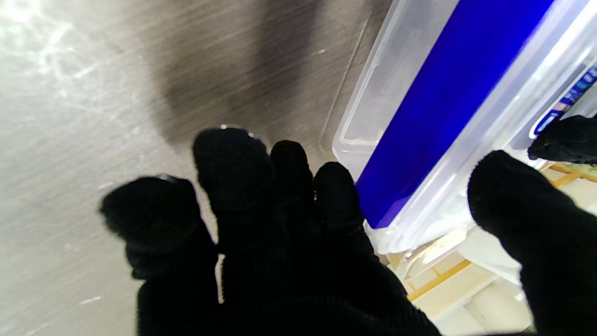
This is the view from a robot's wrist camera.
<question>Next: depth of pixel column 371, row 98 minus depth of pixel column 509, row 29. (in cm) Number only.</question>
<answer>8.6</answer>
<question>Could you estimate how far the box at column 373, row 106 is from the camera (cm)? Number only.</question>
<answer>16.4</answer>
<question>Can you tell if pixel column 579, row 138 is closer to the camera than pixel column 13, row 312?</question>
<answer>Yes.</answer>
<question>What's the camera's distance to pixel column 548, row 229 (cm)? Number only.</question>
<answer>5.8</answer>
